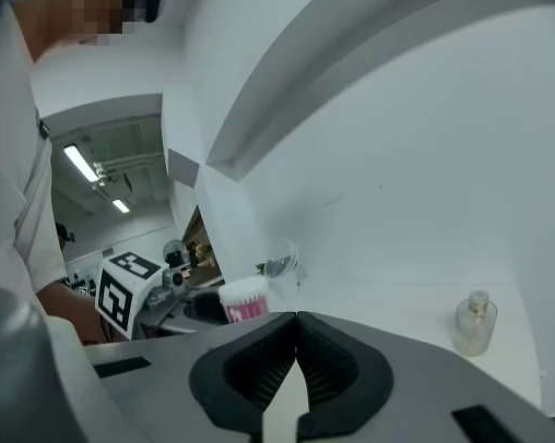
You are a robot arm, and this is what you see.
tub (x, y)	(243,299)
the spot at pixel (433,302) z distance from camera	25.2 cm
